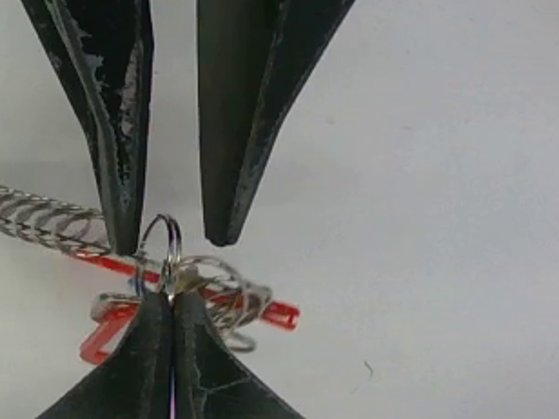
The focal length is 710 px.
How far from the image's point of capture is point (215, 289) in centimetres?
15.8

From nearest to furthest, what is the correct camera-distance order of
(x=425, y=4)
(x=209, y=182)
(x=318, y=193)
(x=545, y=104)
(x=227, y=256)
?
(x=209, y=182) → (x=227, y=256) → (x=318, y=193) → (x=425, y=4) → (x=545, y=104)

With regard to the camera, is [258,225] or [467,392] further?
[467,392]

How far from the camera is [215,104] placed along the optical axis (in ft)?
0.523

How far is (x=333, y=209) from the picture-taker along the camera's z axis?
0.350 meters

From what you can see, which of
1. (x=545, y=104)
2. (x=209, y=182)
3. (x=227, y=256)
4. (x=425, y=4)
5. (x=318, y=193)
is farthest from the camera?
(x=545, y=104)

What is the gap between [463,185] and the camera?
1.268 feet

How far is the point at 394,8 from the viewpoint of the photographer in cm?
36.7

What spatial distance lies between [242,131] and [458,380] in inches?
11.04

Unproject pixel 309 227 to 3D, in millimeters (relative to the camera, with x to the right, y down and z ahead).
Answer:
(13, 9, 344)

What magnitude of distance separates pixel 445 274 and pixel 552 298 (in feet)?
0.248

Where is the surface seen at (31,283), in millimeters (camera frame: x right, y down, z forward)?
(-103, 31, 283)

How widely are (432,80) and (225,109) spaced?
0.805 feet

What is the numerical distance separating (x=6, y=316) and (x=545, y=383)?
296 millimetres

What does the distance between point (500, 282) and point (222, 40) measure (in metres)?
0.287

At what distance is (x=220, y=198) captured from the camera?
16.3 centimetres

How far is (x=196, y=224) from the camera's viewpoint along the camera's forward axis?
0.316 meters

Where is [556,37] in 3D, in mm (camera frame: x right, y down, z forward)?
(151, -95, 416)

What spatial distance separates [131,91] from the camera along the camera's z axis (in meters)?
0.126

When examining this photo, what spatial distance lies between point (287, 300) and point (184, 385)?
0.245 metres

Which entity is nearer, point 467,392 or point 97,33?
point 97,33

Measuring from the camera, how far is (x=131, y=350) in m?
0.105

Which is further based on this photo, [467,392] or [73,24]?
[467,392]
